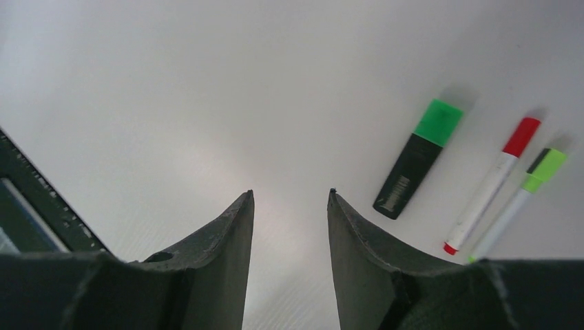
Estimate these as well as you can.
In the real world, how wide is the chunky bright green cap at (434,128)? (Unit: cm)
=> about 2.5 cm
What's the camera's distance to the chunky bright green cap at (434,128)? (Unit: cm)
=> about 23.8 cm
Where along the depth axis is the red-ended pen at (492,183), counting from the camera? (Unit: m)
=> about 0.233 m
